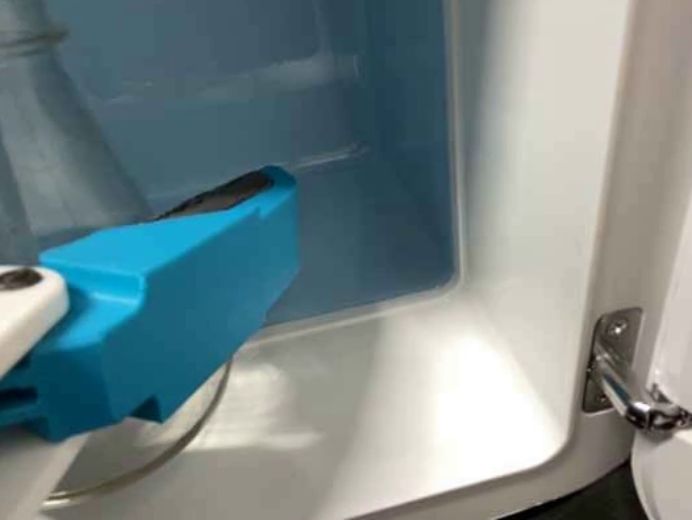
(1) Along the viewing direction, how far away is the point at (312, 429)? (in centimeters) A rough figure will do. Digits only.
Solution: 18
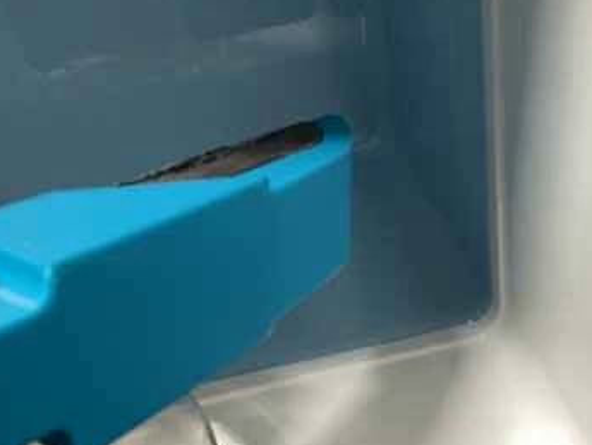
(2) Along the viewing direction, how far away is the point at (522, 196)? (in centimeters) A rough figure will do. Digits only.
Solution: 19
